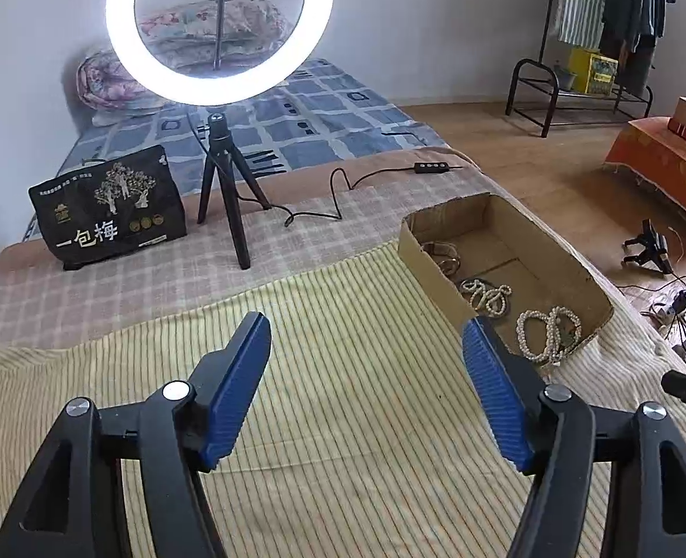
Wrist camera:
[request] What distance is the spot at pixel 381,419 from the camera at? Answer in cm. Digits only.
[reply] 33.1
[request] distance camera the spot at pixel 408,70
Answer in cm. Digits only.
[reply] 164.8
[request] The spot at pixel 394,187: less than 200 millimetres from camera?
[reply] No.
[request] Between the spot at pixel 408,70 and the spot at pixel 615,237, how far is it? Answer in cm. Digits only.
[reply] 132.8
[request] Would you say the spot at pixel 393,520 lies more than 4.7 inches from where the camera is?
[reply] Yes.
